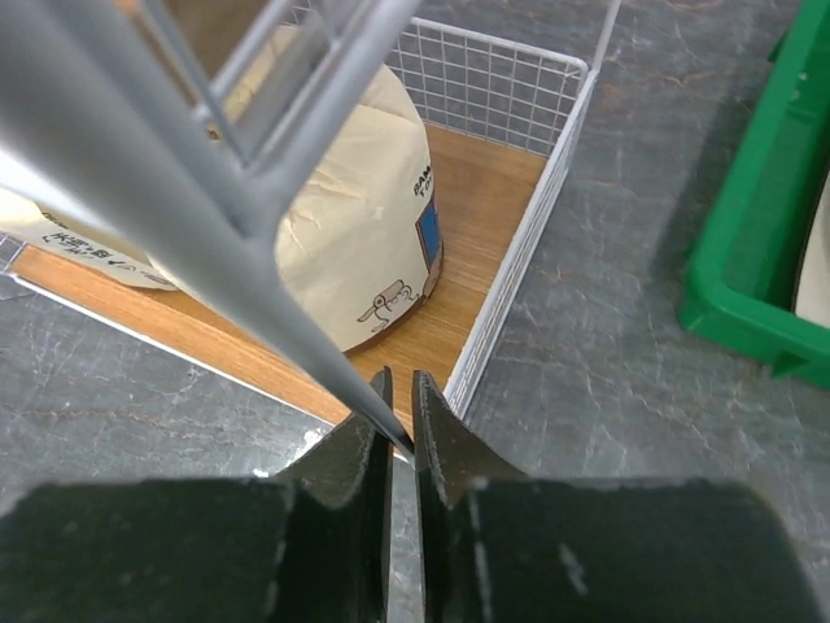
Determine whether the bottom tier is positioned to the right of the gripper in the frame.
Yes.

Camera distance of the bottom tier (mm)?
Roughly 311 mm.

